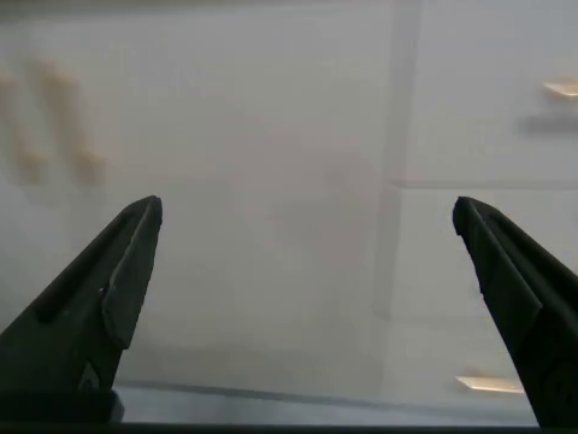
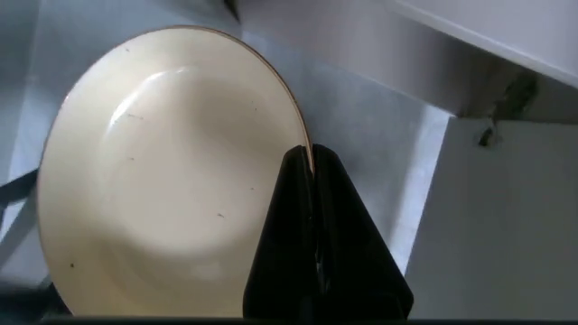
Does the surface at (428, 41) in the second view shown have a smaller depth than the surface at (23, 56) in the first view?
no
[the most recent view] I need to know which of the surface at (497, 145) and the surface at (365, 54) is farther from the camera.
the surface at (365, 54)
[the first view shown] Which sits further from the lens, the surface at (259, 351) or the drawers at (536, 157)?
the surface at (259, 351)
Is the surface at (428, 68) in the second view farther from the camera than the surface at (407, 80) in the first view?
yes
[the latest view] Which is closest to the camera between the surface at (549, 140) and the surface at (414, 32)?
the surface at (549, 140)
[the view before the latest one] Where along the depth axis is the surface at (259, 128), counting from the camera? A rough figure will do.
0.41 metres
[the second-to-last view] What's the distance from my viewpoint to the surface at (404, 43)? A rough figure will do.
0.35 metres
